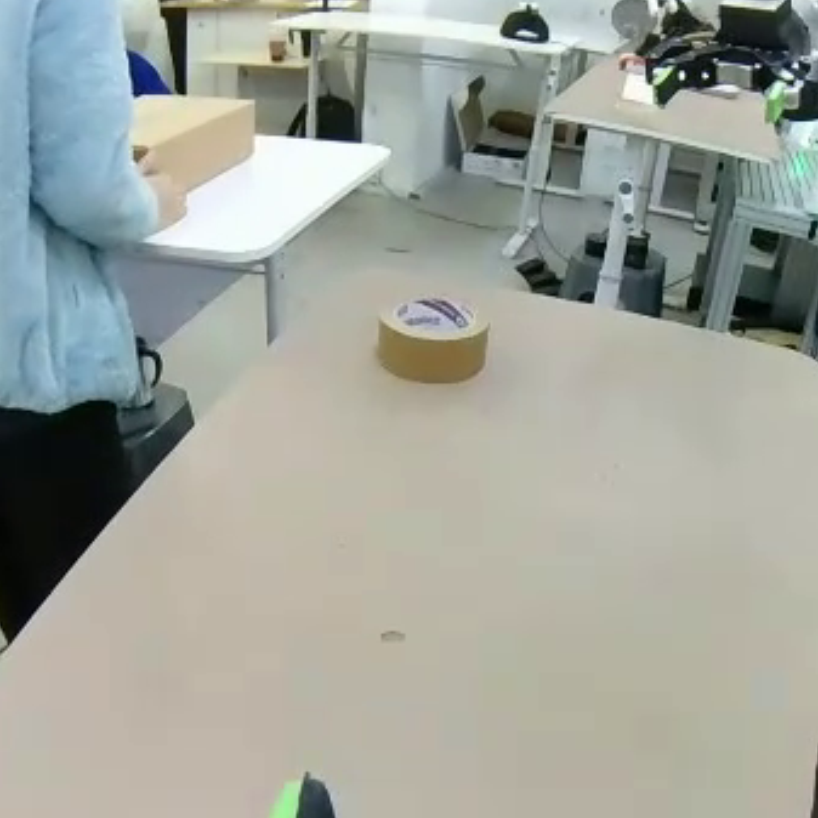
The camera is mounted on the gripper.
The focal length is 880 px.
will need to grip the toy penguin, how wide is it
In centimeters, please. I can't tell, because I don't see any toy penguin.
Does the tape roll surpass 5 centimetres in width? Reply YES or NO. YES
